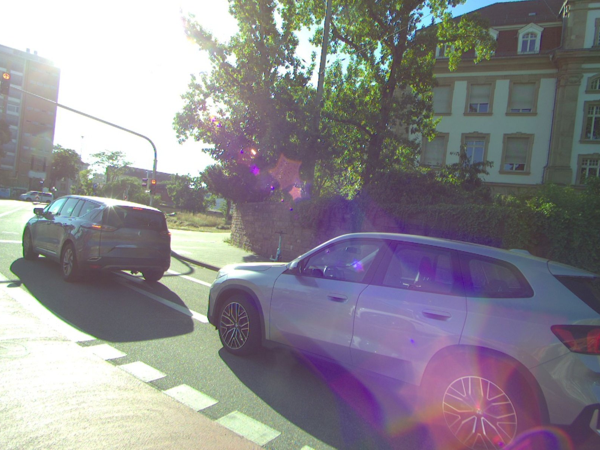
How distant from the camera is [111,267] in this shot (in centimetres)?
697

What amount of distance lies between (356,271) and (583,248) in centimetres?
607

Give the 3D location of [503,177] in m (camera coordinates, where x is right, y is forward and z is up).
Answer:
(15.62, 28.01, 3.46)

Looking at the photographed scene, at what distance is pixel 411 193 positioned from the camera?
37.1 ft

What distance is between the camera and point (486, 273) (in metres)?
4.05

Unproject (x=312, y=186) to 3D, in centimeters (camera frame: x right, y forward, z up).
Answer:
(58, 1625, 161)

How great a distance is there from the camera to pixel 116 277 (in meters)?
8.44

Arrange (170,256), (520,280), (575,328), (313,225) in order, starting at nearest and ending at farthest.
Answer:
(575,328), (520,280), (170,256), (313,225)

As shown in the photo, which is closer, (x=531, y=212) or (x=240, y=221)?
(x=531, y=212)

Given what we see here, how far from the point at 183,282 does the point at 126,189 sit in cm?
7064

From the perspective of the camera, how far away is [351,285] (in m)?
3.49

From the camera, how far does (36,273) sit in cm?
776

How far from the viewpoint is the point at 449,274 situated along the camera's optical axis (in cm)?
327

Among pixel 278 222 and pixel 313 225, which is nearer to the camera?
pixel 313 225

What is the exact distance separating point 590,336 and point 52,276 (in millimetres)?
8741

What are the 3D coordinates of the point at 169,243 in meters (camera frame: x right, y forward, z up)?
(-2.77, 7.96, -0.38)

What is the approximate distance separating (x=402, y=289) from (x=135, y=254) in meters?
5.65

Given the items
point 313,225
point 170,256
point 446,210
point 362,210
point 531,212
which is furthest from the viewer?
point 313,225

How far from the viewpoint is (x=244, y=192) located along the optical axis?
20034 millimetres

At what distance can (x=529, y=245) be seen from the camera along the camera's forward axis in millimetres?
8518

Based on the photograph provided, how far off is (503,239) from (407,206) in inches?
110

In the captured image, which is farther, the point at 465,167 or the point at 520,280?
the point at 465,167

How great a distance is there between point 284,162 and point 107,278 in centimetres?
1001
